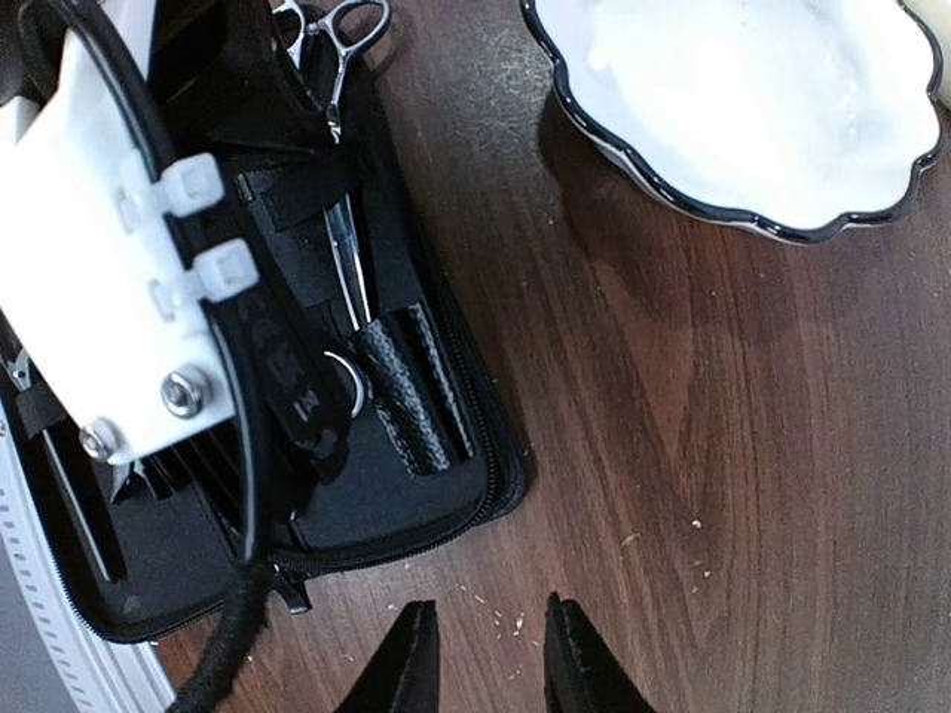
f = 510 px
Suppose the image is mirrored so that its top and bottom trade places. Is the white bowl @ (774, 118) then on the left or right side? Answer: right
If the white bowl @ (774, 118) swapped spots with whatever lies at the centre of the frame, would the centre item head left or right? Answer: right
